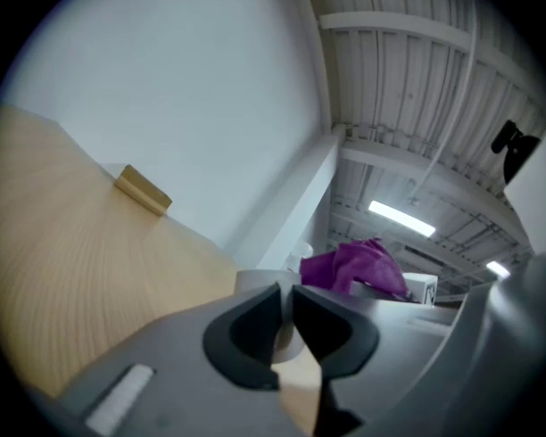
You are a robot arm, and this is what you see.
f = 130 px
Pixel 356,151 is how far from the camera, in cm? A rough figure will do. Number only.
143

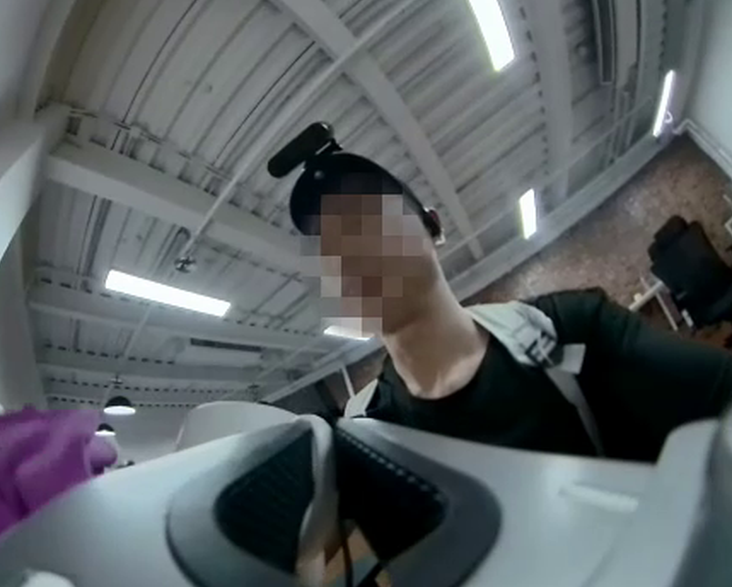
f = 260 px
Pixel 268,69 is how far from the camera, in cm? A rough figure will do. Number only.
121

